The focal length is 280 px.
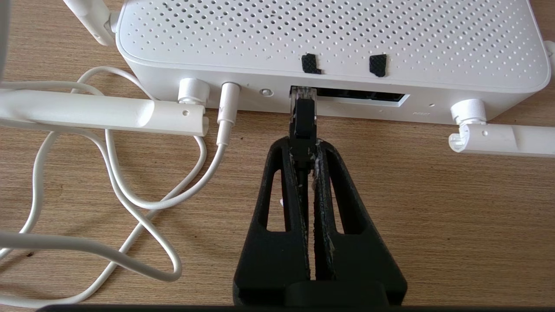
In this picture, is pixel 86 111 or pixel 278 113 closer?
pixel 86 111

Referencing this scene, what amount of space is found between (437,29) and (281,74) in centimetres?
7.8

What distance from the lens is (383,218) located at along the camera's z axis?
0.138 metres

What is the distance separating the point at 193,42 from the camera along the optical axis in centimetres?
12.2

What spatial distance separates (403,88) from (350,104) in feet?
0.083

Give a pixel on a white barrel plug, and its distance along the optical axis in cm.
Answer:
[227, 111], 12.4 cm

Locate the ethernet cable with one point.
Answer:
[303,119]

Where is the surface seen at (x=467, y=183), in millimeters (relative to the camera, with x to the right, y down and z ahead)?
(99, 13, 146)

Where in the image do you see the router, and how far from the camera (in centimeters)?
[329, 43], 12.6 centimeters

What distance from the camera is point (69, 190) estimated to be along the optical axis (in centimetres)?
13.2

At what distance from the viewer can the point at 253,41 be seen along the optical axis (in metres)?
0.124

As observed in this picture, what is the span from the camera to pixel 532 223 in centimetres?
14.2

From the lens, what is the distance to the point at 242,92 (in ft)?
0.438

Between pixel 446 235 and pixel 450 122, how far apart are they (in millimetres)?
60

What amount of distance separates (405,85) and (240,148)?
0.082 meters

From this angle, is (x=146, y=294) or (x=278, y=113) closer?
(x=146, y=294)

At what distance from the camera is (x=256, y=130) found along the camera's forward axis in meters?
0.147

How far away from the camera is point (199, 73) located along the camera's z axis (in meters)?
0.121

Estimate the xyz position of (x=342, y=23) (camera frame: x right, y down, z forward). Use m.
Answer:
(0.030, -0.062, 0.129)
